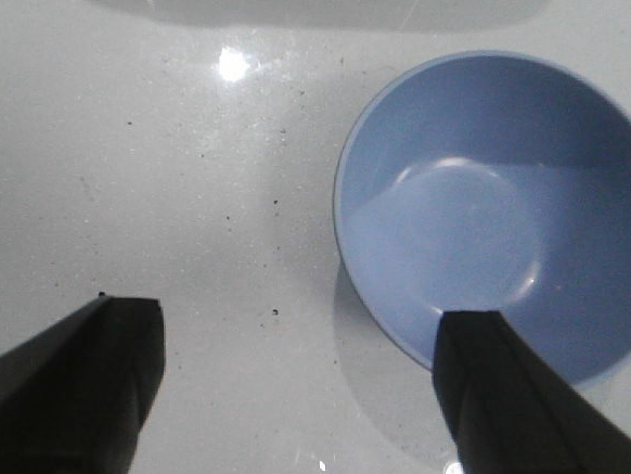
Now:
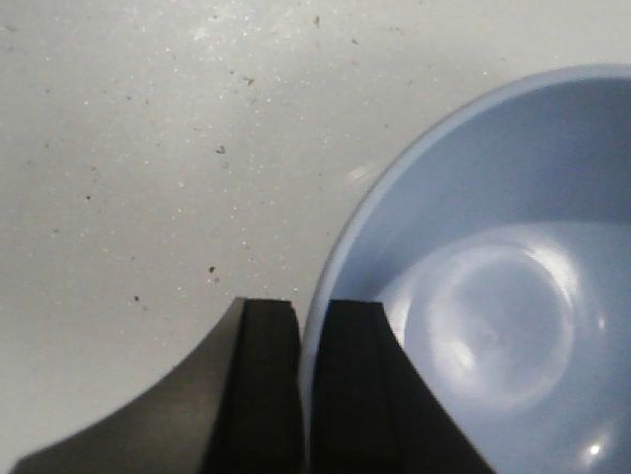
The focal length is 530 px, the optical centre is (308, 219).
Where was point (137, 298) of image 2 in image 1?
[227, 219]
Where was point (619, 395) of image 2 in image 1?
[544, 282]
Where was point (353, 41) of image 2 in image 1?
[366, 71]
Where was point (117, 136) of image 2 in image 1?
[220, 120]
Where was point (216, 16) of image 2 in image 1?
[283, 55]
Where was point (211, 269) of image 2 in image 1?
[275, 202]
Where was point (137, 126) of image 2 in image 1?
[233, 115]
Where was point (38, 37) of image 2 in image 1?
[177, 64]
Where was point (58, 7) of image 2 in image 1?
[190, 47]
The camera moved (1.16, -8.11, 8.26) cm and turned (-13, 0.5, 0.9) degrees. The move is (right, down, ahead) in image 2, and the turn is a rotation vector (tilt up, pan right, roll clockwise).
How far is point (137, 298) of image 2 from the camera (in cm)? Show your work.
Same point in image 1: (227, 219)
Lens distortion: small
Without the rotation = (227, 219) rotated by (13, -0.5, -0.9) degrees = (219, 98)
Parallax in y = 98 - 298 = -200 px
Pixels from centre = 98 - 219 = -121 px
Depth = (focal length * move down - pixels from centre * move ahead) / parallax = (530 * (-8.11) - (-121) * 8.26) / (-200) = (-4298.3 - (-999.46)) / (-200) = -3298.84 / (-200) = 16.5 cm
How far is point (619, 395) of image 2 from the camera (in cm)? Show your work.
Same point in image 1: (544, 282)
Lens distortion: small
Without the rotation = (544, 282) rotated by (13, -0.5, -0.9) degrees = (538, 158)
Parallax in y = 158 - 395 = -237 px
Pixels from centre = 158 - 219 = -61 px
Depth = (focal length * move down - pixels from centre * move ahead) / parallax = (530 * (-8.11) - (-61) * 8.26) / (-237) = (-4298.3 - (-503.86)) / (-237) = -3794.44 / (-237) = 16.0 cm
